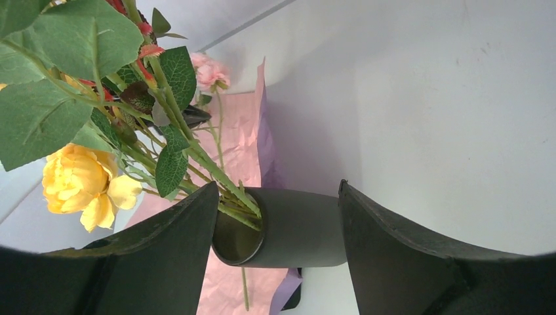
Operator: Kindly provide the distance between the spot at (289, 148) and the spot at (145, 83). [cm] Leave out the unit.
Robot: 38.5
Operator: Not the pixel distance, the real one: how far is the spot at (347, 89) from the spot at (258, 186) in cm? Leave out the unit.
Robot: 23.1
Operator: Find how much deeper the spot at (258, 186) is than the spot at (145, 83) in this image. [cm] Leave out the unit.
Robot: 38.8
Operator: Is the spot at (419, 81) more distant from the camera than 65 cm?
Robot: nope
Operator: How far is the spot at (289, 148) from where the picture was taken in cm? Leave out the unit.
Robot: 50.9
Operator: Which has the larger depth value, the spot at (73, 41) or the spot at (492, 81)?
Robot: spot at (492, 81)
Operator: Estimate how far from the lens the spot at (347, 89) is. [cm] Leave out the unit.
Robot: 47.2
